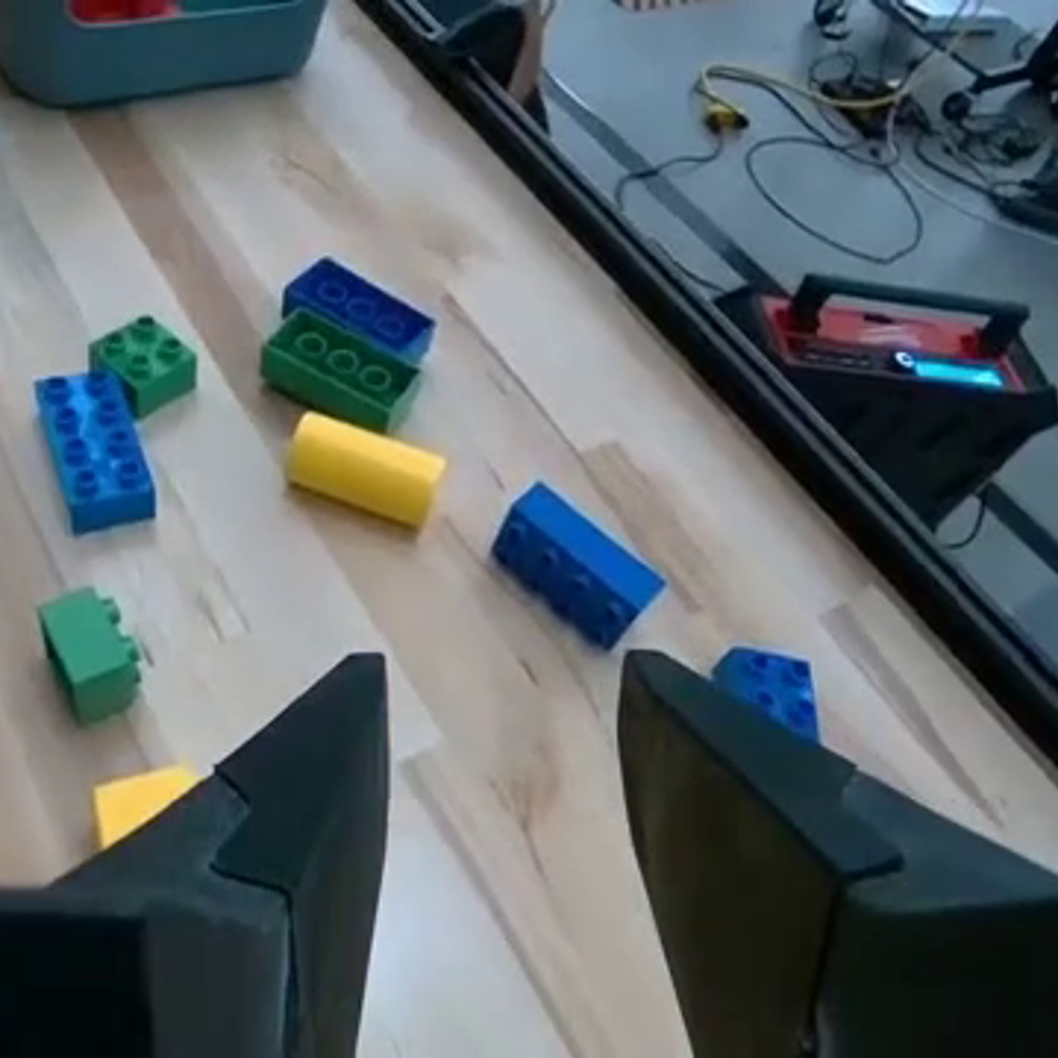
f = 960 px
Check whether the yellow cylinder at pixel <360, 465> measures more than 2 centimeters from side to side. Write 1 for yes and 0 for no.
1

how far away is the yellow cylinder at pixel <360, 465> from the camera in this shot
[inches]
approximately 15 inches

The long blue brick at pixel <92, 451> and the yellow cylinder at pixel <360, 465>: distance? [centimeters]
approximately 10 centimeters

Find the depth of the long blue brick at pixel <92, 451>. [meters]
approximately 0.36 meters

